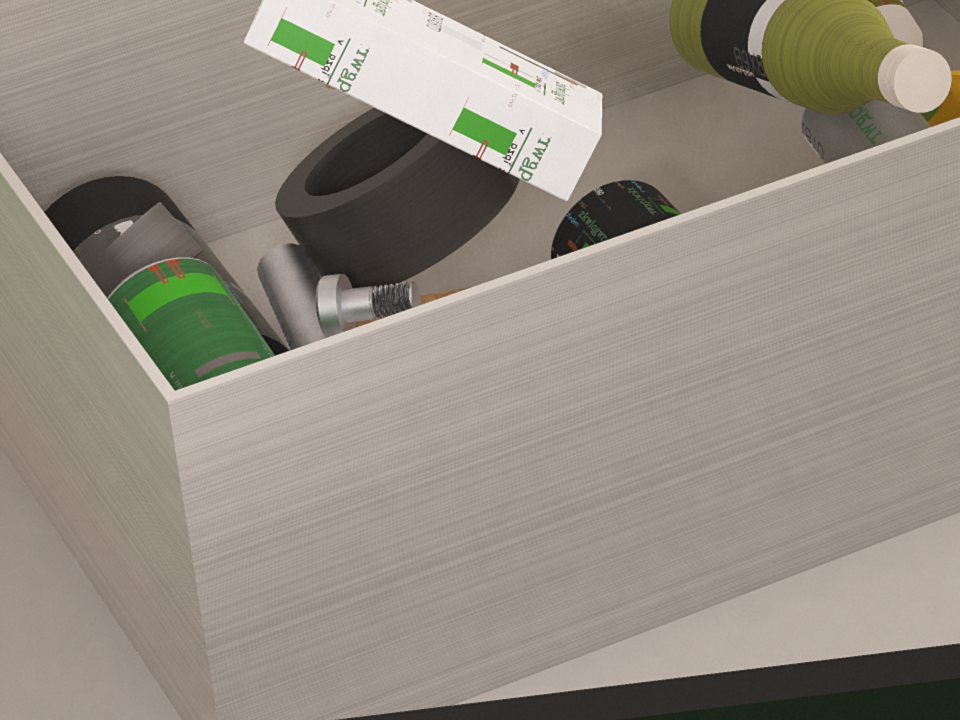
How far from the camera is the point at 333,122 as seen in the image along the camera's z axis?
2.30 meters

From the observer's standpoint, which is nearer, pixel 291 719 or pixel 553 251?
pixel 291 719

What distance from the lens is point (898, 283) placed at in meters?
1.98

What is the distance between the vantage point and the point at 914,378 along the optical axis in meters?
2.02

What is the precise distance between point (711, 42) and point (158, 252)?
31.2 cm

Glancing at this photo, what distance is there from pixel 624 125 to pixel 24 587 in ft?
1.52

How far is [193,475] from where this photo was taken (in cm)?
185.9

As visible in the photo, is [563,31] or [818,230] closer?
[818,230]

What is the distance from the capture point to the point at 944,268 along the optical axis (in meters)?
1.99

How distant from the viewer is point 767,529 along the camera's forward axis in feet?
6.65

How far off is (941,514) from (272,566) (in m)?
0.35

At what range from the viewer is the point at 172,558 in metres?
1.92

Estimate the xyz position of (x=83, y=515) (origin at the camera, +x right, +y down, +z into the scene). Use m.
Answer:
(-0.186, 0.073, 2.056)

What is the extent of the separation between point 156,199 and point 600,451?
34.6 centimetres

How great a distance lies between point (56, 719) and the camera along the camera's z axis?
6.600ft

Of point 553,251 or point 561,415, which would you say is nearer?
point 561,415

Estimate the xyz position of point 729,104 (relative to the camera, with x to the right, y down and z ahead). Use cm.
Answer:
(13.5, -13.8, 236.6)
